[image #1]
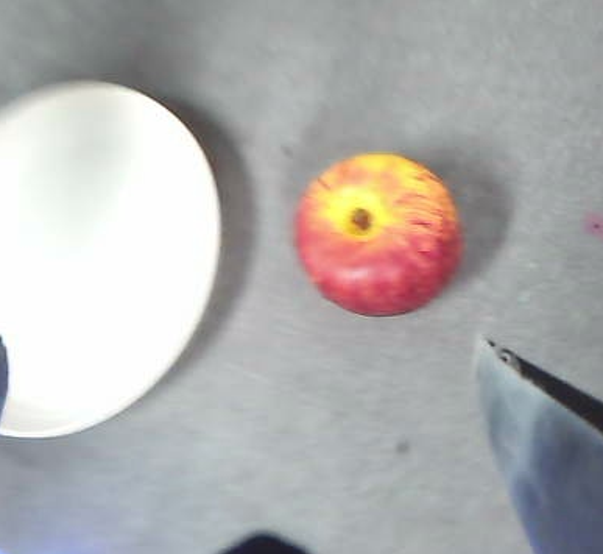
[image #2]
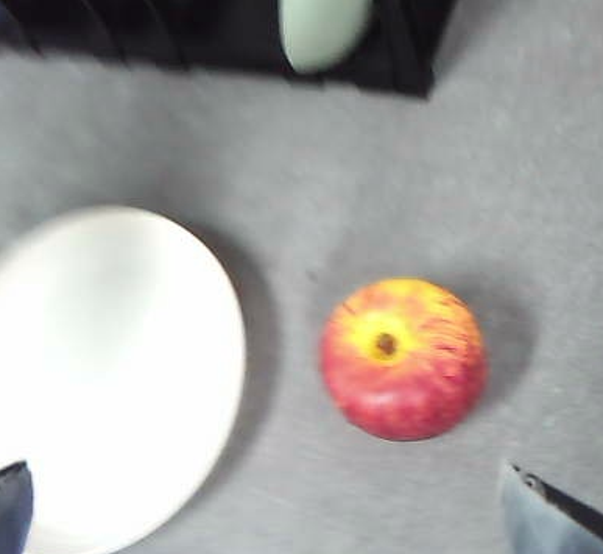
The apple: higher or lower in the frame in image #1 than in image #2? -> higher
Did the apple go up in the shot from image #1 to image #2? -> no
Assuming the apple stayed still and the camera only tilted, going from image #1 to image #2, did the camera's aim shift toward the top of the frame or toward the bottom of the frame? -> toward the top of the frame
